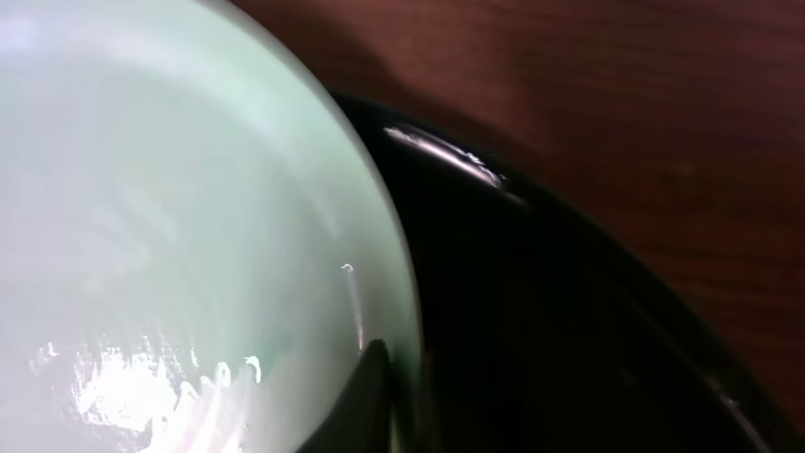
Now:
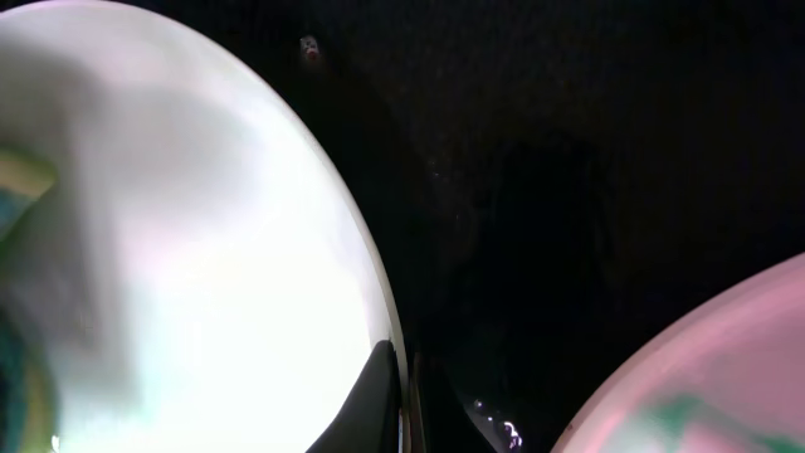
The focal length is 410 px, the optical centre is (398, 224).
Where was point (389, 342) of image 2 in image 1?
on the gripper
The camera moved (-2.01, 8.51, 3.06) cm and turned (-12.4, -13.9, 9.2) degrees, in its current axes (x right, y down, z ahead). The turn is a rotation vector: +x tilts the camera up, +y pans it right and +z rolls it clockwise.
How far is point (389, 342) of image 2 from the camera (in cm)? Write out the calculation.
In image 1: it moves with the camera, so can't triangulate
Estimated depth ~ 9.0 cm
